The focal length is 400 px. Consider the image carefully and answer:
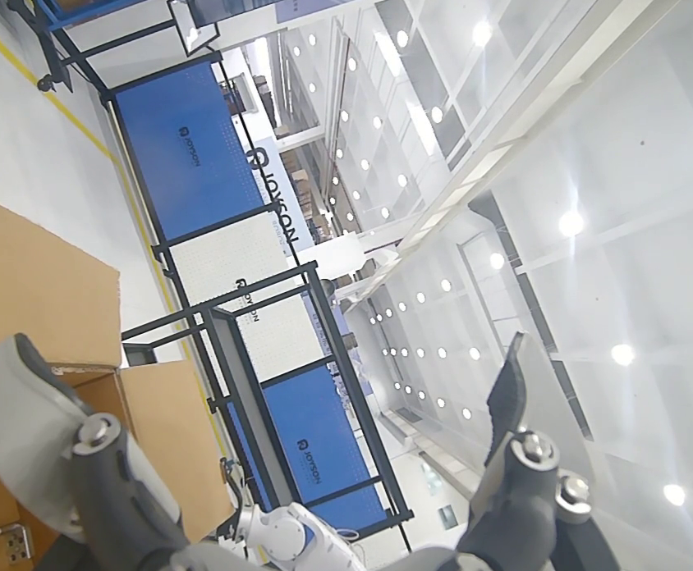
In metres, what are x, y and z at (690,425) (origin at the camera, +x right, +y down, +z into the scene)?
(4.097, 1.641, 4.539)

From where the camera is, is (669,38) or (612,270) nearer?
(669,38)

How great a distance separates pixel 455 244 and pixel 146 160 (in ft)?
15.847

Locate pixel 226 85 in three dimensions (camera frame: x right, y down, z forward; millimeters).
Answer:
(-1073, -1783, 3567)

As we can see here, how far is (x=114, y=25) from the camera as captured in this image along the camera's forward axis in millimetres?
2879

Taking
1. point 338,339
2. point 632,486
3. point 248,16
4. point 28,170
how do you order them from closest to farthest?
1. point 338,339
2. point 28,170
3. point 248,16
4. point 632,486

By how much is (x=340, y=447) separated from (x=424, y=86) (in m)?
5.094

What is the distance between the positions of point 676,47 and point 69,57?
217.44 inches

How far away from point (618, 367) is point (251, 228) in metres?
5.193

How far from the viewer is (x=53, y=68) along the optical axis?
7.643 ft

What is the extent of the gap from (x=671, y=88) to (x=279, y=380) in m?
4.940

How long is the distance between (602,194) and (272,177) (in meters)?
4.235

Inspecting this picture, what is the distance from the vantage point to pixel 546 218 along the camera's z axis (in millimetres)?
5981

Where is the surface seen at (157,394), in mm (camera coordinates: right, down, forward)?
(-250, 142, 492)

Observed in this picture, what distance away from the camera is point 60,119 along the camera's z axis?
7.801 ft

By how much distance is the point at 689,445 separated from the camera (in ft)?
14.964

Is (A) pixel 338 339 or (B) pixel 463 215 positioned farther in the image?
(B) pixel 463 215

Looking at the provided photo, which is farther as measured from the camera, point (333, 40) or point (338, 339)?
point (333, 40)

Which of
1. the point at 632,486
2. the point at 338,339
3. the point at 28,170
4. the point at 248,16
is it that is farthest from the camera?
the point at 632,486

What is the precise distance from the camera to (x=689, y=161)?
4193 millimetres

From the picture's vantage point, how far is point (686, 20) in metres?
3.891

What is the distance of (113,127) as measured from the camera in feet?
11.088

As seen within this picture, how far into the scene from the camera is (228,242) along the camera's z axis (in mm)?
3332
